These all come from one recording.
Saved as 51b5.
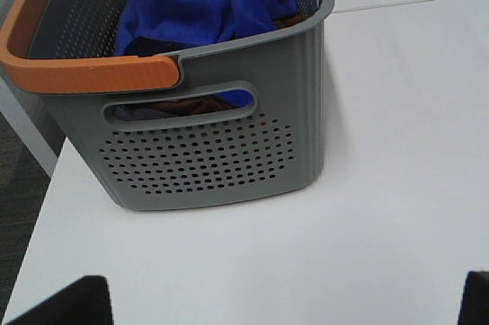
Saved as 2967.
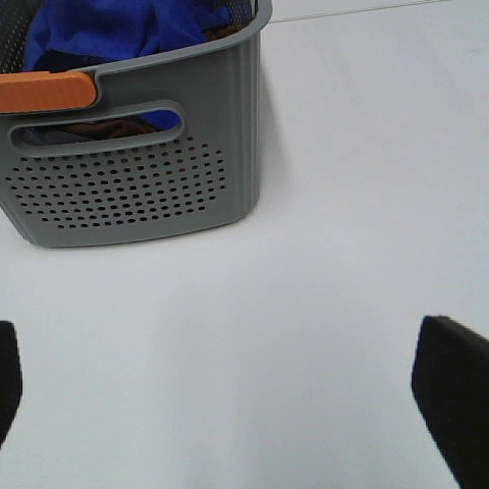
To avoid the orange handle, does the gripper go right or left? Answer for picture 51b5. right
